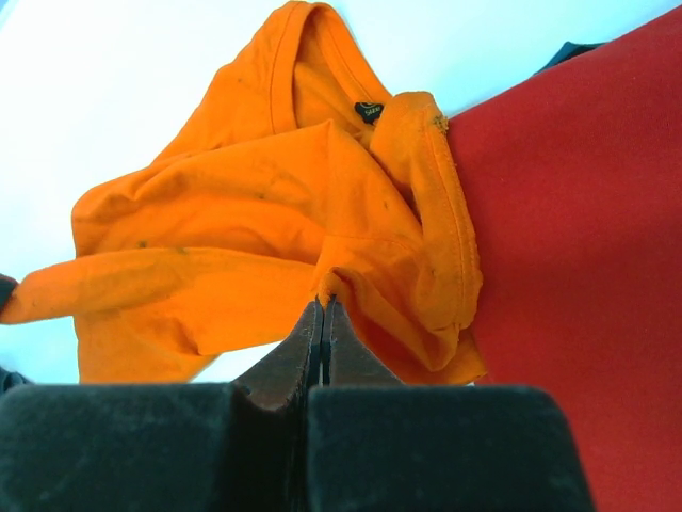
Question: Can you see the collar?
Answer: yes

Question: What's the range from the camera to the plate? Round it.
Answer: I don't see a plate.

Question: Depth of the surface at <618, 180> from the viewer? Round it.
Answer: It's roughly 6 inches from the lens.

